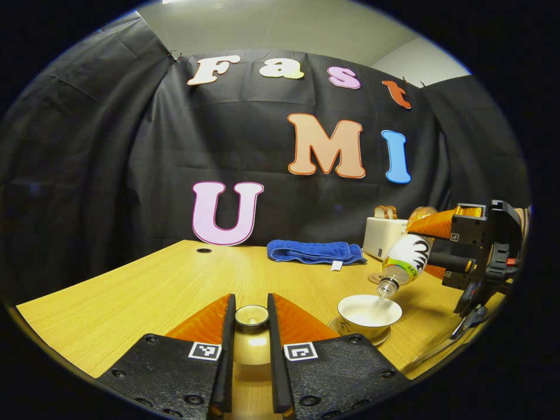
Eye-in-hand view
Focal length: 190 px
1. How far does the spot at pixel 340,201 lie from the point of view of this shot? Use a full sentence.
The camera's distance to the spot at pixel 340,201 comes out to 78.3 cm.
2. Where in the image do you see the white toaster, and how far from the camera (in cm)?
382,236, 57.8 cm
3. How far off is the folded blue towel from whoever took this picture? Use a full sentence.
The folded blue towel has a depth from the camera of 61.5 cm.
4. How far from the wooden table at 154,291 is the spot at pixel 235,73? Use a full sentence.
A straight line from the spot at pixel 235,73 to the wooden table at 154,291 would be 118.7 cm long.
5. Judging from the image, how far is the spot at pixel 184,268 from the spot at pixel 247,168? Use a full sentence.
As the crow flies, the spot at pixel 184,268 to the spot at pixel 247,168 is 53.4 cm.
